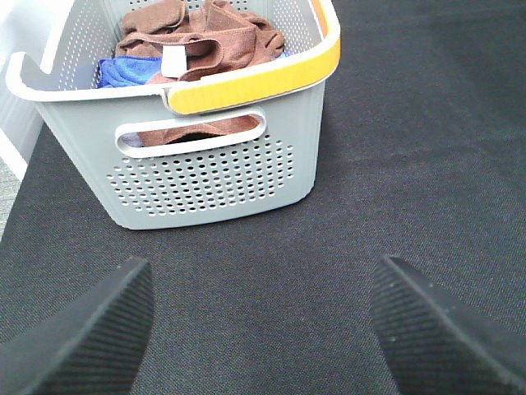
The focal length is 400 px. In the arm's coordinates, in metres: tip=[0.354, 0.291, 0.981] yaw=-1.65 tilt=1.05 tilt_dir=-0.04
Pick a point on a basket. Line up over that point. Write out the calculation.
Basket: at (214, 181)
Going straight down, the gripper lands: below the image
Error right in the image: about -0.054 m
Error up in the image: about 0.190 m
Image right, in the arm's axes = (cos(yaw), sin(yaw)) = (cos(-1.65), sin(-1.65)) = (-0.079, -0.997)
Image up, in the arm's axes = (-sin(yaw), cos(yaw)) = (0.997, -0.079)
Move = error right * image right + error up * image up = -0.054 * (-0.079, -0.997) + 0.190 * (0.997, -0.079) = (0.194, 0.039) m
Goal = tip + move = (0.354, 0.291) + (0.194, 0.039) = (0.548, 0.330) m
Distance to move = sqrt(0.194^2 + 0.039^2) = 0.198 m
Lined up already (within 0.02 m)? 0.198 >= 0.02, so no
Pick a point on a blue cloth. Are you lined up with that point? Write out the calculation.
Blue cloth: at (124, 72)
Going straight down, the gripper lands: below the image
Error right in the image: about -0.175 m
Error up in the image: about 0.364 m
Image right, in the arm's axes = (cos(yaw), sin(yaw)) = (cos(-1.65), sin(-1.65)) = (-0.079, -0.997)
Image up, in the arm's axes = (-sin(yaw), cos(yaw)) = (0.997, -0.079)
Move = error right * image right + error up * image up = -0.175 * (-0.079, -0.997) + 0.364 * (0.997, -0.079) = (0.377, 0.146) m
Goal = tip + move = (0.354, 0.291) + (0.377, 0.146) = (0.731, 0.437) m
Distance to move = sqrt(0.377^2 + 0.146^2) = 0.404 m
Lined up (within 0.02 m)? 0.404 >= 0.02, so no
